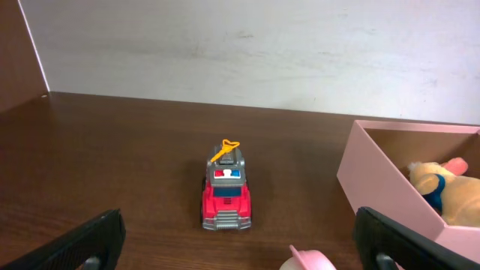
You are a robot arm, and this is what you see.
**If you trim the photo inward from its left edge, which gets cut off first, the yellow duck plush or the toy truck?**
The toy truck

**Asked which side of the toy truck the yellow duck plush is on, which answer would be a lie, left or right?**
Left

